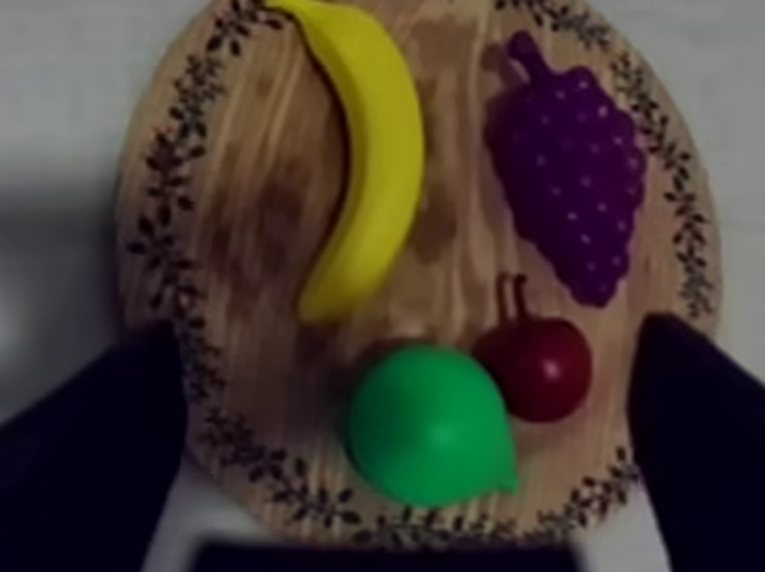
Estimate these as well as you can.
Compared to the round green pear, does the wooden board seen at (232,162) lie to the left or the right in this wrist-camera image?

left

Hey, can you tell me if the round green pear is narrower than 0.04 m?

no

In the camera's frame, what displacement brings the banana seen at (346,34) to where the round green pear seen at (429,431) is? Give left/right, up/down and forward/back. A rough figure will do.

0.04 m right / 0.16 m down / 0.05 m back

